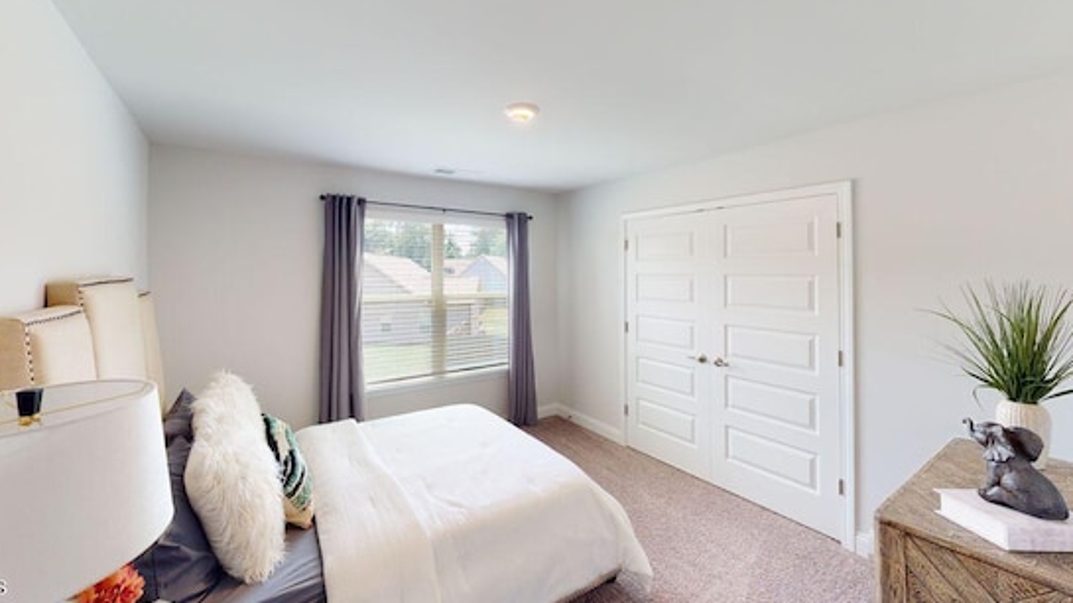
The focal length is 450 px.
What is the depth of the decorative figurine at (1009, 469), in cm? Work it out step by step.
Edge pixels: (963, 420), (1068, 517)
Actual size ≈ 39.1 cm
Size in pixels = √((1068 - 963)² + (517 - 420)²) = 143 px
Depth = focal length · actual size / size in pixels = 450 · 39.1 / 143 = 123.0 cm
